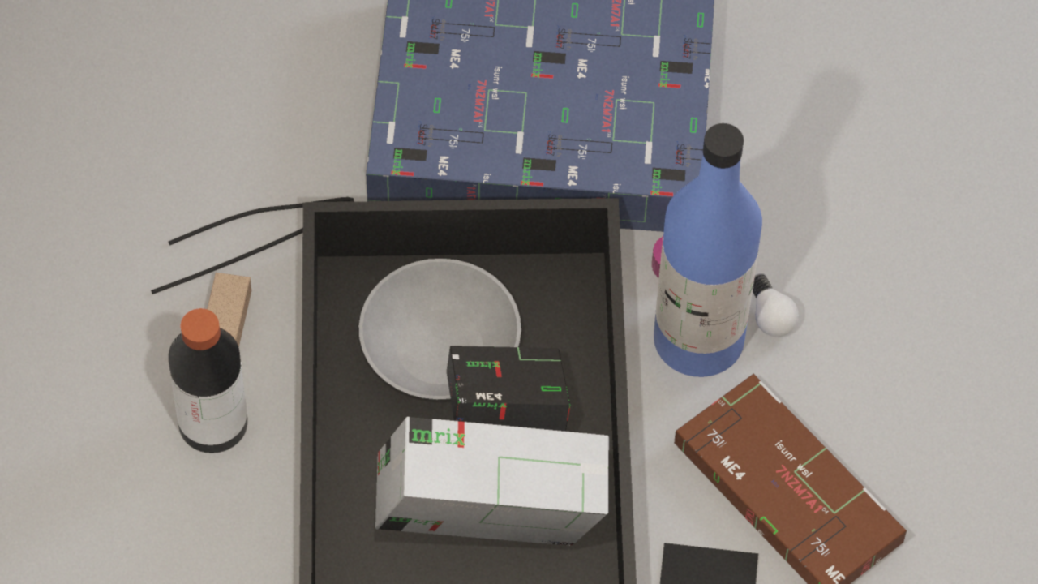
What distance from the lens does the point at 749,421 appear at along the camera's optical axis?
2678mm

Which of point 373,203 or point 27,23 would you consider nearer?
point 373,203

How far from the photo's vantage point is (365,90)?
2.86 m

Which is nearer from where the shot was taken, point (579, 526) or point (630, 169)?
point (579, 526)

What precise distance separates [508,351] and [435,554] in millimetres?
172

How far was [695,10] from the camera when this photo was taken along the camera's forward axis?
9.321 feet

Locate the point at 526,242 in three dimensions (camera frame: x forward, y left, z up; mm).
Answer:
(2761, -6, 42)

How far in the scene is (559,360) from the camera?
264.4cm

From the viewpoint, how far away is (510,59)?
9.228ft

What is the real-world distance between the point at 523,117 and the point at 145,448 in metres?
0.42

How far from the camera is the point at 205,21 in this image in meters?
2.90

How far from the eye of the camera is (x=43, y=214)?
279.4 cm

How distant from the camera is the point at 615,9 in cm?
284.1

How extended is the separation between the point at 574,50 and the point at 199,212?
13.71 inches

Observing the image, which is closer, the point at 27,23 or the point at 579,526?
the point at 579,526

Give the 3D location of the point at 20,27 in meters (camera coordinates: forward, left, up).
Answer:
(2.890, 0.437, 0.231)

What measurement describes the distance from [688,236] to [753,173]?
0.28m

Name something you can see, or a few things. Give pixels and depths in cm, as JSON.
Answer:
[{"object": "box", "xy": [789, 486], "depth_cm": 264.8}, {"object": "bottle", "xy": [708, 263], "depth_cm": 256.7}]
